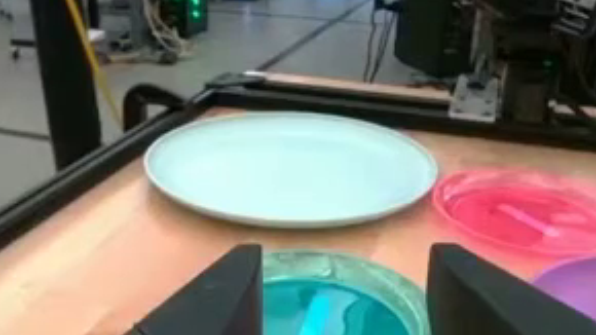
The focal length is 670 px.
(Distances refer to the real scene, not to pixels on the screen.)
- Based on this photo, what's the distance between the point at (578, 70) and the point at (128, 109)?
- 50.4cm
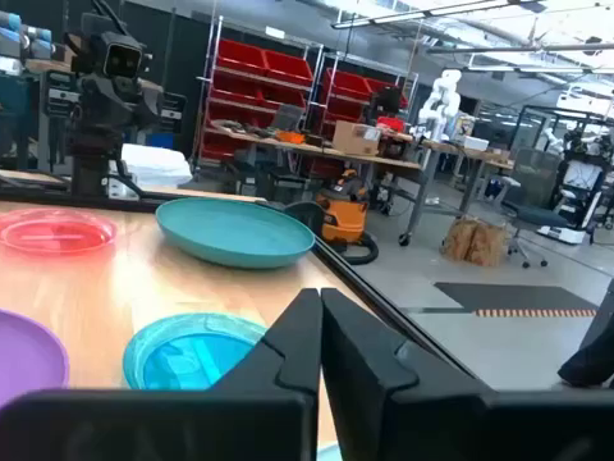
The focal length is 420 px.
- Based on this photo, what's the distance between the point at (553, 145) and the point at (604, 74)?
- 125.9cm
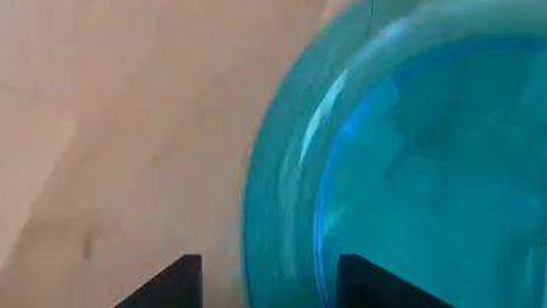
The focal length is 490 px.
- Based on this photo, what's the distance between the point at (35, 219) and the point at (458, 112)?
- 11.0cm
